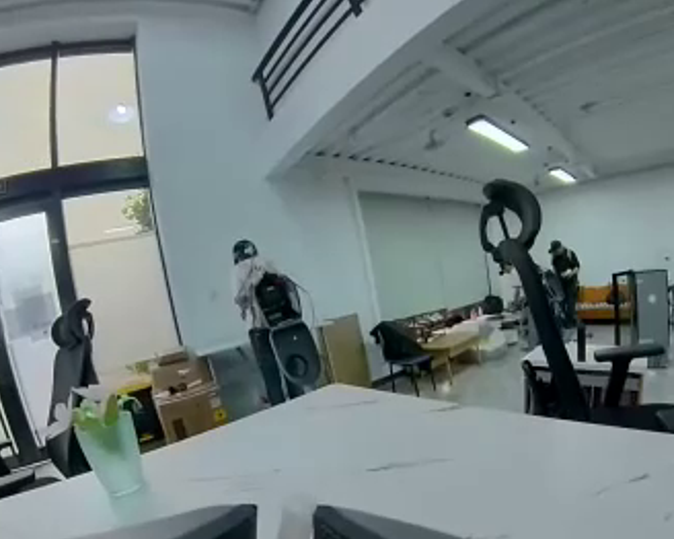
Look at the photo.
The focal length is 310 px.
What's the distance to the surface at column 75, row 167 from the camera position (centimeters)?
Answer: Approximately 248.8 centimeters.
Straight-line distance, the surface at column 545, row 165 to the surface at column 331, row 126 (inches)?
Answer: Looks like 152.4 inches.
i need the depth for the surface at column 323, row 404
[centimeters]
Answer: I'd estimate 56.0 centimeters.
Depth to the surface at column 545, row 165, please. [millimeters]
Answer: The camera is 4693 millimeters from the surface at column 545, row 165.
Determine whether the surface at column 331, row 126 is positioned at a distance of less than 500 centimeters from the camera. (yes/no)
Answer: Yes
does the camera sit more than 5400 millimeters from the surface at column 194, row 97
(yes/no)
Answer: No
